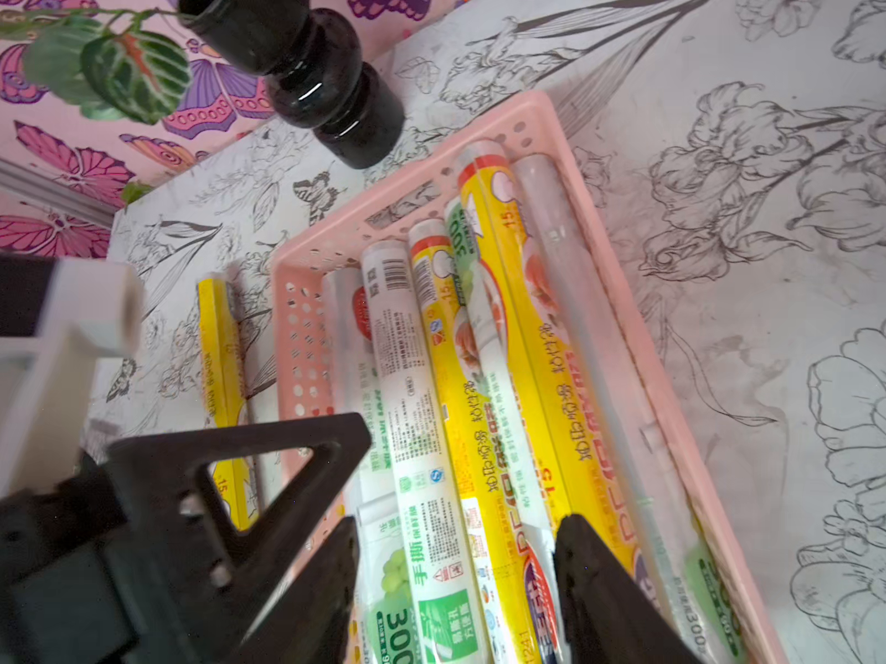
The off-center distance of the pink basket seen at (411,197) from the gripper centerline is 0.04 m left.
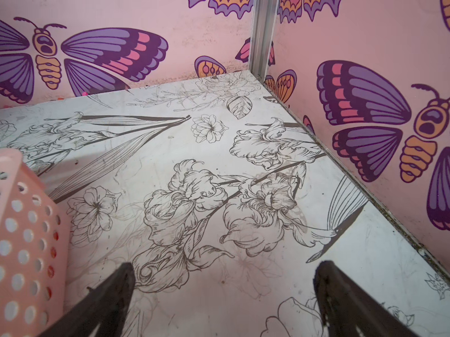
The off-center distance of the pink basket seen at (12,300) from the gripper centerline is 0.12 m left.
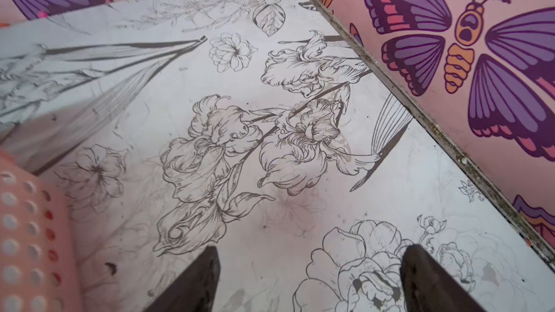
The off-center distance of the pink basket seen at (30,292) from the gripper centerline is 0.15 m left.
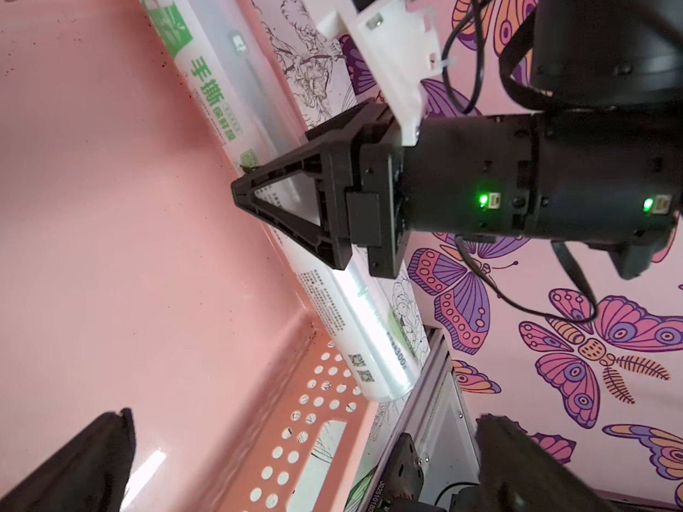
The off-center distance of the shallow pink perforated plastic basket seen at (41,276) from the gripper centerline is 0.14 m left.
